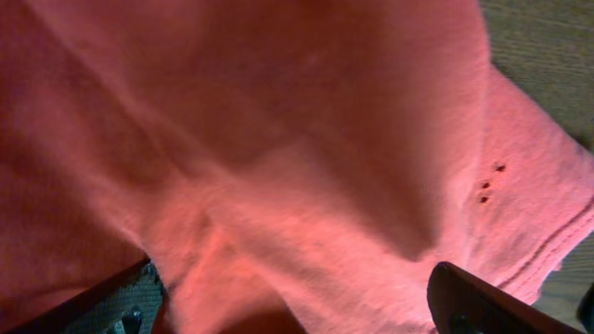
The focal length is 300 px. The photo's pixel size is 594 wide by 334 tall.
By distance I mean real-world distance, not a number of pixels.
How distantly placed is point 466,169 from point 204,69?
100 mm

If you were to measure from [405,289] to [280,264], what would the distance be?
60 mm

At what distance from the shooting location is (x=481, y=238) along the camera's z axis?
137 mm

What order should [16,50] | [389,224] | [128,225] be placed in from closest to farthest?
[16,50]
[128,225]
[389,224]

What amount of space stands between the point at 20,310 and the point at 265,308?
0.075 metres

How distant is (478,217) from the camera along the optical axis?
0.131 metres

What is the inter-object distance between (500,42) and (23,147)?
145mm

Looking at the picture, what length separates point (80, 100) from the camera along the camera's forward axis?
7.3 cm

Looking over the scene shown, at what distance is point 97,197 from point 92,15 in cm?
4.6

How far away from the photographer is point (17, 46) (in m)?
0.066

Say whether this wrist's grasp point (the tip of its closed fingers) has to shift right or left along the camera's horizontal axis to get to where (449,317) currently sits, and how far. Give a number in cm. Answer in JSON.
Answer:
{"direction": "right", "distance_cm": 4.4}

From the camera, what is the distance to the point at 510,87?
110 millimetres

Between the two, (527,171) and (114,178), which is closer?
(114,178)

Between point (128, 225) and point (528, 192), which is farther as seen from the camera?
point (528, 192)

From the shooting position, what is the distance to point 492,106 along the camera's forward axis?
4.32 inches

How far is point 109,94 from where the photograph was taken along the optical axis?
7.5cm

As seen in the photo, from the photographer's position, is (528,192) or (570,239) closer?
(528,192)

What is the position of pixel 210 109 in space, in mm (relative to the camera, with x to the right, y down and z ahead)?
(-23, -16, 83)

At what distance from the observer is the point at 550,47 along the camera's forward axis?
10.9 cm

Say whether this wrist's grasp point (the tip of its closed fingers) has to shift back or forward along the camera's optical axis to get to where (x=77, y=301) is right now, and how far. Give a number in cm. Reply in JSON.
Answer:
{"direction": "back", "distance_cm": 3.0}

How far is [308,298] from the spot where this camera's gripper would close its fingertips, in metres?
0.029

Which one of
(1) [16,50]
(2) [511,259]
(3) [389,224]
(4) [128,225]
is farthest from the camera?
(2) [511,259]

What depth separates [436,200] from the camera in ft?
0.375

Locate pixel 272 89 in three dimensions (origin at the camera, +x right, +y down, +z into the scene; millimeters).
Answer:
(-6, -22, 87)

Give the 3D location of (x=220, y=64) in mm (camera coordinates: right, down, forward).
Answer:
(-20, -27, 80)

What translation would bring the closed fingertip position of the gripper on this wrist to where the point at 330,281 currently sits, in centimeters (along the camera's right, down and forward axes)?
(1.4, 1.0, 2.2)

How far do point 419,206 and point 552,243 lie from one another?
9.3 centimetres
